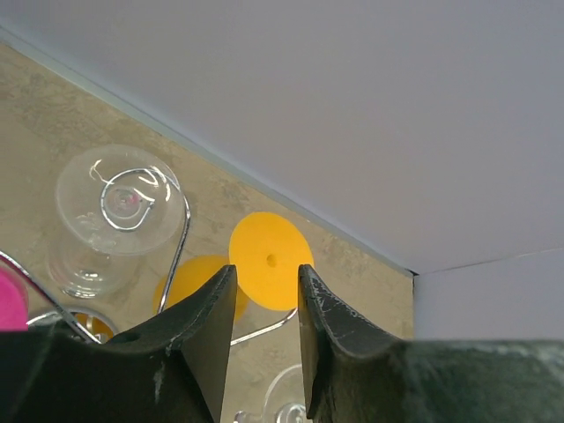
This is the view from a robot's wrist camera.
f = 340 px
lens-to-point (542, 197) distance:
63.3 centimetres
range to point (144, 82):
55.6 centimetres
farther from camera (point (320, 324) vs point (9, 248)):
point (9, 248)
